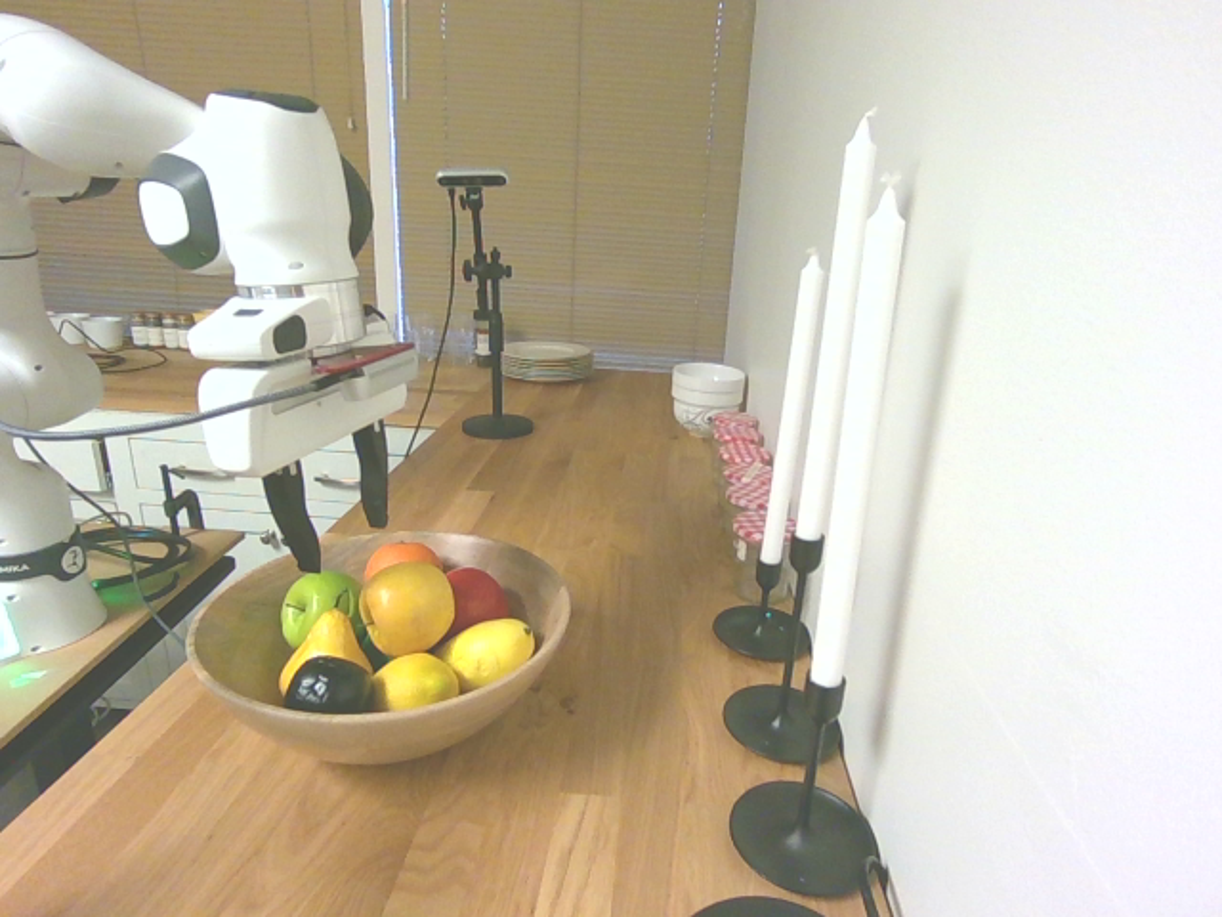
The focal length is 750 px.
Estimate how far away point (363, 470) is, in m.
0.65
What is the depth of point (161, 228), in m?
0.55
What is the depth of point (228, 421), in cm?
50.0
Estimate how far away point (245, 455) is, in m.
0.50
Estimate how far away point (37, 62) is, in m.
0.63
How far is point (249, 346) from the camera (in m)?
0.49
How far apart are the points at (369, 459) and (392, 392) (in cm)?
6.2
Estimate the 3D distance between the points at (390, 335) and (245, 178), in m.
0.18
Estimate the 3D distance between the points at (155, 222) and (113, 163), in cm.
18.6
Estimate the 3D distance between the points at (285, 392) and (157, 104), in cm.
34.4
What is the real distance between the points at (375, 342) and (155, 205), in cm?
18.1
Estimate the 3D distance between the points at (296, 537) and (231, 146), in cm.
28.1
